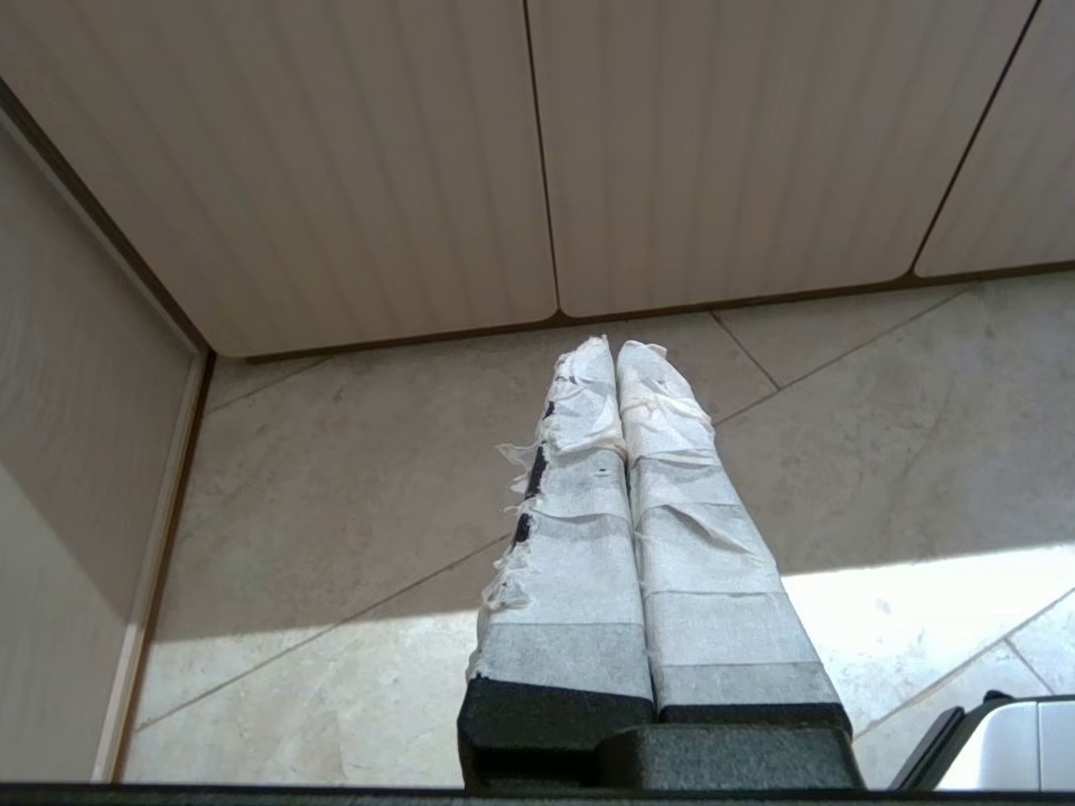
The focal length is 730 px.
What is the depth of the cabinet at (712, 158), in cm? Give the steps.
True size ≈ 42.0 cm
Edges: (544, 158), (959, 158)
Size in the image = 959 − 544 = 415 px
Distance from the camera = focal length × true size / size in the image = 730 × 42.0 / 415 = 73.9 cm
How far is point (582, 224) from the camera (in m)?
0.761
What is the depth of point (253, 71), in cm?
57.8
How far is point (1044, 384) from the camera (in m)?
0.842
